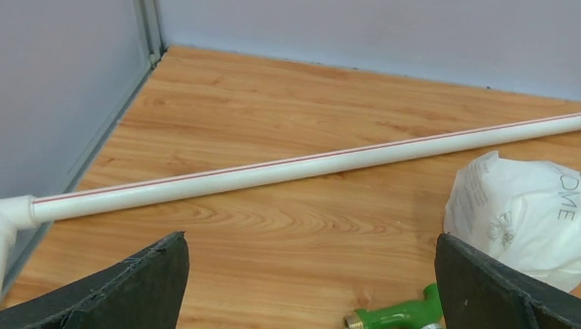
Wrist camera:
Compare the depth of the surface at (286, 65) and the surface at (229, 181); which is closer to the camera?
The surface at (229, 181).
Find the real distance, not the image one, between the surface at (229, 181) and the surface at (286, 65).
11.2 in.
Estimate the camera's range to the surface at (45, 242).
16.6 in.
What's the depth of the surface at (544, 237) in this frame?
13.4 in.
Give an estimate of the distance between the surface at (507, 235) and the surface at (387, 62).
16.9 in.
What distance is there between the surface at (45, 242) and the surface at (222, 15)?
17.2 in.
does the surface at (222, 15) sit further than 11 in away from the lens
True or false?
True.
